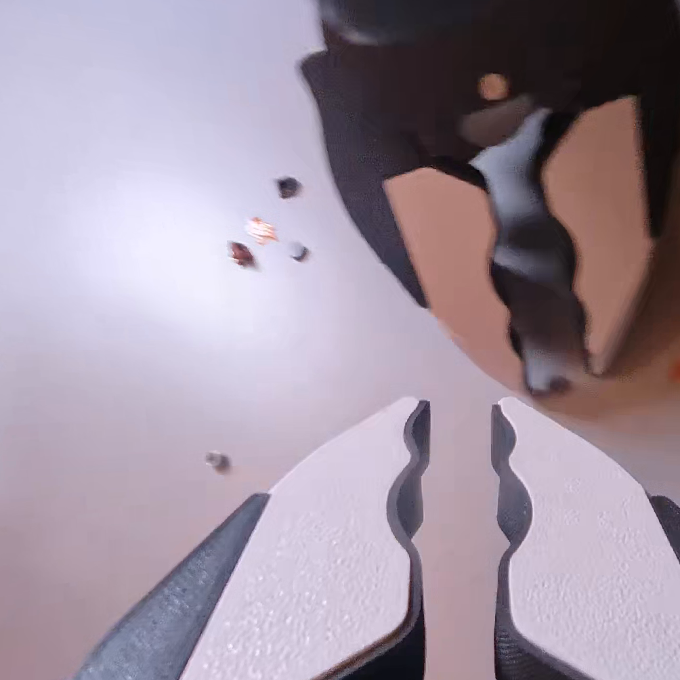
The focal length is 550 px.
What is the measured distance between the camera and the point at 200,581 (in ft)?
0.260

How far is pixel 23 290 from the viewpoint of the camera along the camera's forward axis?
0.335 metres

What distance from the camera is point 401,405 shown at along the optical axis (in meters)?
0.120

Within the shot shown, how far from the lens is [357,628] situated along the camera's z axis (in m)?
0.067

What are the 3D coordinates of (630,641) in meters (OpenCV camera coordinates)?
(0.037, 0.038, 0.057)

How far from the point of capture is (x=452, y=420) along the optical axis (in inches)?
8.43

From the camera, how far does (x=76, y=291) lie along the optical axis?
1.051ft

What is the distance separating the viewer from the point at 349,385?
239mm

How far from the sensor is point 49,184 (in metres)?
0.354

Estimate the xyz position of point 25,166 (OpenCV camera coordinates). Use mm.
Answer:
(-159, -84, 366)

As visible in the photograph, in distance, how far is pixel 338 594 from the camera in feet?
0.238
